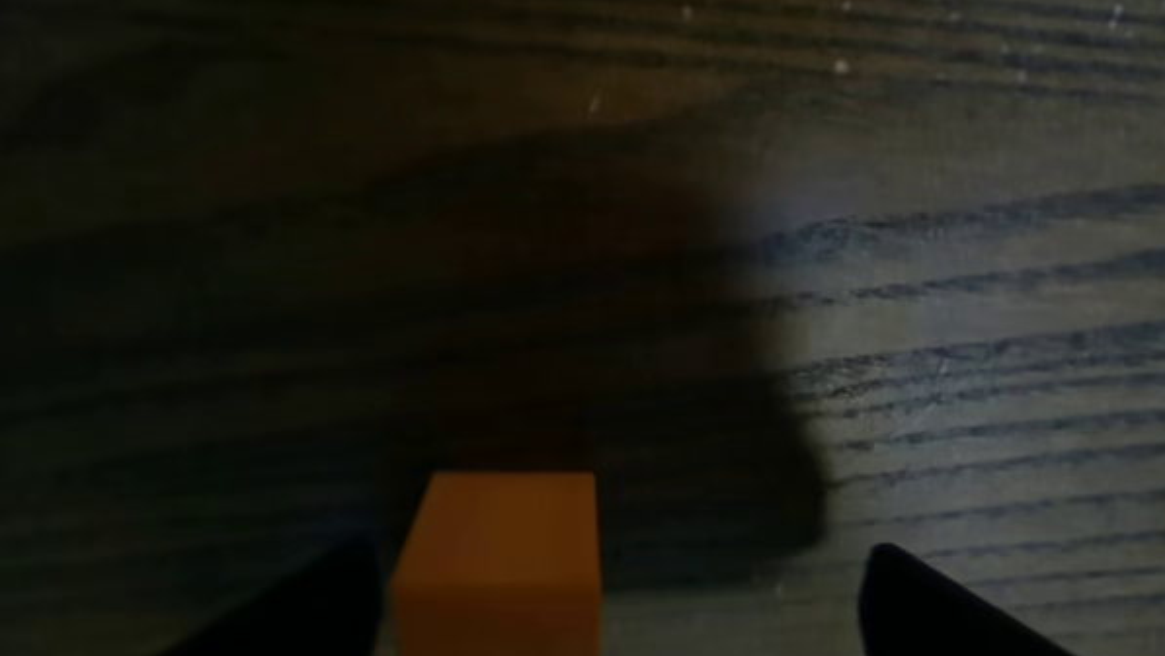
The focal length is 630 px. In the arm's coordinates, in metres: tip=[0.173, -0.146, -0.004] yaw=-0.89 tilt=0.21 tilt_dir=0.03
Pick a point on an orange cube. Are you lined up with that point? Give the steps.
Orange cube: pixel (498, 580)
Spot straight below the gripper: (609, 549)
Offset right in the picture: about -0.014 m
Offset up in the picture: about 0.015 m, ignoring height (the point only appears below the landing spot because of the viewpoint)
Picture right, in the arm's axes = (cos(yaw), sin(yaw)) = (cos(-0.89), sin(-0.89)) = (0.629, -0.777)
Picture up, in the arm's axes = (-sin(yaw), cos(yaw)) = (0.777, 0.629)
Move = offset right * picture right + offset up * picture up = -0.014 * (0.629, -0.777) + 0.015 * (0.777, 0.629) = (0.003, 0.020) m
New position = tip + move = (0.173, -0.146) + (0.003, 0.020) = (0.176, -0.126) m
Distance to move = sqrt(0.003^2 + 0.020^2) = 0.02022 m
Lined up (within 0.02 m)? 0.02022 >= 0.02, so no
